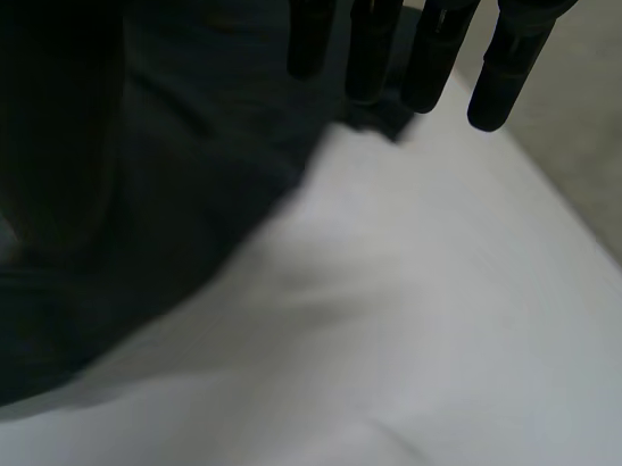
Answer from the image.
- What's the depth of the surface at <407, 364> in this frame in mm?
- 271 millimetres
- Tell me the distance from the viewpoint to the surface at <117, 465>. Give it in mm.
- 164 millimetres
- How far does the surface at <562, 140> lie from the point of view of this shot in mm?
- 643 millimetres
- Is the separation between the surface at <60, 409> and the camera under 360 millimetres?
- Yes
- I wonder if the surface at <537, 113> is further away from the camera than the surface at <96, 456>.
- Yes
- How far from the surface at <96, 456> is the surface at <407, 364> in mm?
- 174 millimetres
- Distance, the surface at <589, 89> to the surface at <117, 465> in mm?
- 694 millimetres
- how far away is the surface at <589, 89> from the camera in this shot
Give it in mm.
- 609 millimetres
